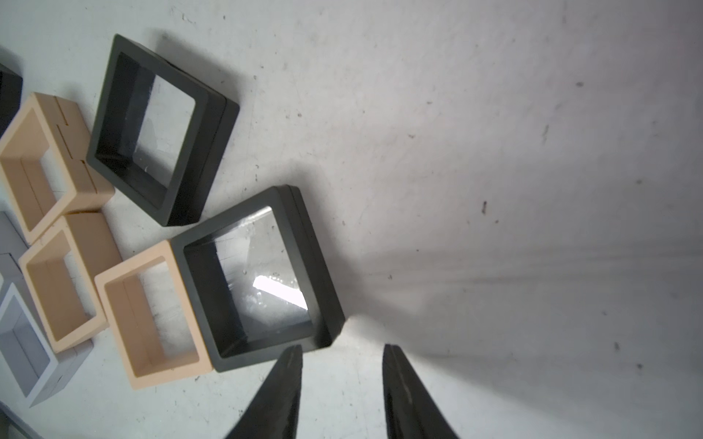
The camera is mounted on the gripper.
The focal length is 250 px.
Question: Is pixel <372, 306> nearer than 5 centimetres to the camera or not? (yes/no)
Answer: No

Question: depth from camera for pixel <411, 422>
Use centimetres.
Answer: 6.1 centimetres

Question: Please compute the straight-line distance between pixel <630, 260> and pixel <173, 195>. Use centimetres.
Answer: 19.1 centimetres

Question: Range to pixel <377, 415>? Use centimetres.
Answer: 11.9 centimetres

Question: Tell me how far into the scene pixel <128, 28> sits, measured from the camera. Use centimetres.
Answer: 14.1 centimetres

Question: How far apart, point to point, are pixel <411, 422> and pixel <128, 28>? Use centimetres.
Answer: 22.1 centimetres

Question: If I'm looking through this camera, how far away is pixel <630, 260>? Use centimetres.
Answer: 8.5 centimetres

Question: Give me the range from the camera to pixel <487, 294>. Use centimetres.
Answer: 10.0 centimetres

